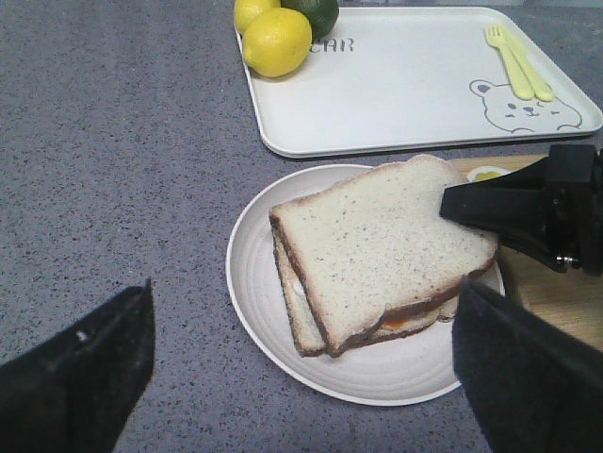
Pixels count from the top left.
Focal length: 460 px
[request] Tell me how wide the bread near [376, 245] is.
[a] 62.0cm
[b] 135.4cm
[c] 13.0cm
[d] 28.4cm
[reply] [c]
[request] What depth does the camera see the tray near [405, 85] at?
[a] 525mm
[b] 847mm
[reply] [a]
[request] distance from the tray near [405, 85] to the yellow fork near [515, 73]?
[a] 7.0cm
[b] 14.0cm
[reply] [b]
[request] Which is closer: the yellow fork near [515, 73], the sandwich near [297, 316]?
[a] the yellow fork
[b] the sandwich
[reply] [b]
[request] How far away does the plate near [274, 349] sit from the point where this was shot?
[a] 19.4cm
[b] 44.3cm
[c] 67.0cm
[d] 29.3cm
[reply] [d]
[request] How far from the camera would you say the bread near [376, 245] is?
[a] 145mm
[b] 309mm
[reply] [b]
